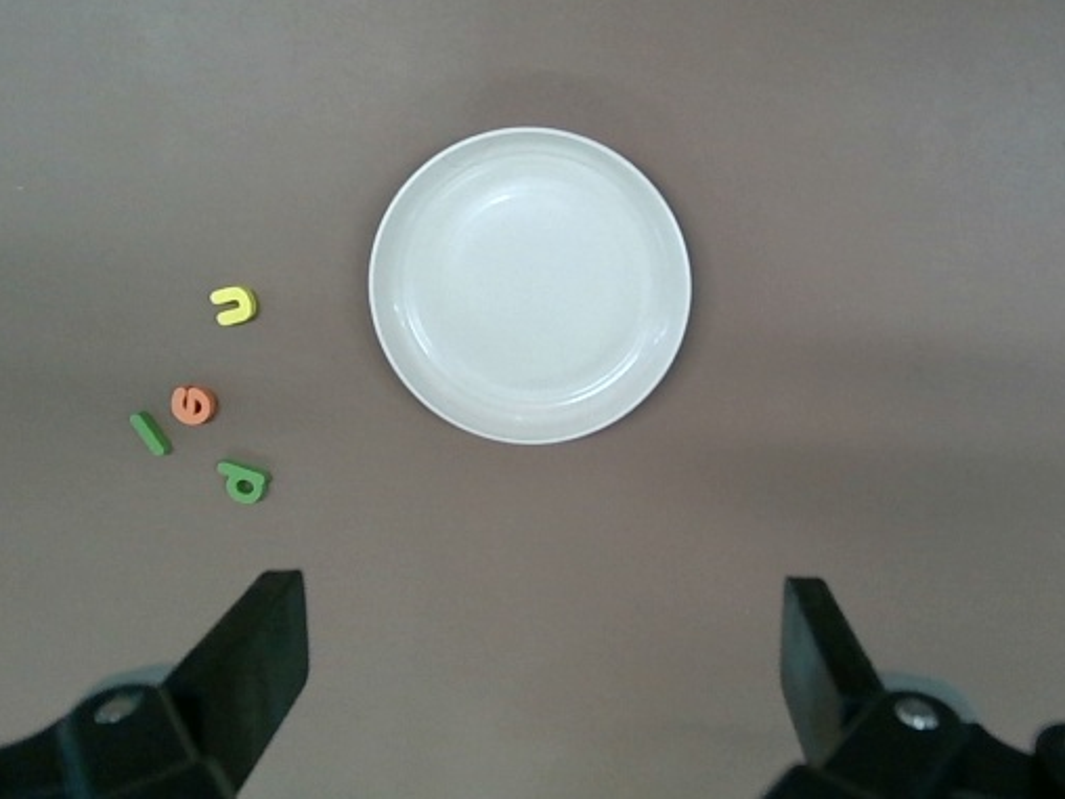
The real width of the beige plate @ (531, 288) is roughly 20.1 cm.
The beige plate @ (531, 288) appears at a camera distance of 52.2 cm.
